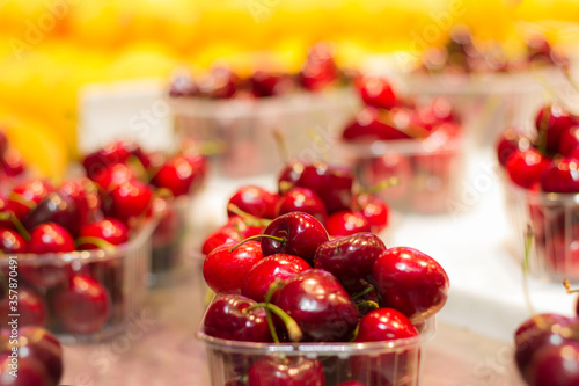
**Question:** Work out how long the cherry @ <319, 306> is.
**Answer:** 28 millimetres

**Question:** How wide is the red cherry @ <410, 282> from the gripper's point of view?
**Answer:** 28 millimetres

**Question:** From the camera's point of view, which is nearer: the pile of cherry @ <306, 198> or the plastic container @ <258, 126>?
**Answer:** the pile of cherry

